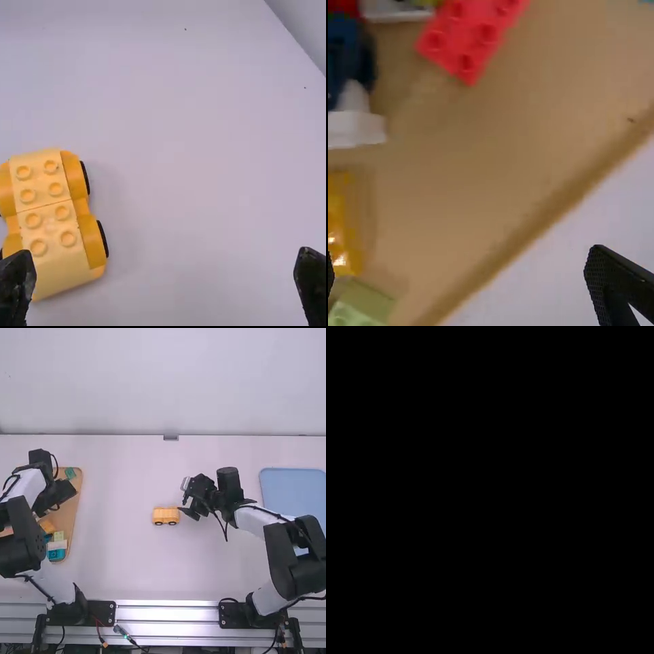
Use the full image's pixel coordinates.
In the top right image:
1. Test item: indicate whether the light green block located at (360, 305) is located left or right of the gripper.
left
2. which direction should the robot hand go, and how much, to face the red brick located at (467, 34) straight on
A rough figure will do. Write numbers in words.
right four millimetres / up seventy-three millimetres
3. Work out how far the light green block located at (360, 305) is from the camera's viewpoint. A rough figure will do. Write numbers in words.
one hundred fifty-eight millimetres
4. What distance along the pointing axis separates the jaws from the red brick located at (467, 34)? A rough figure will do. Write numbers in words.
sixty-five millimetres
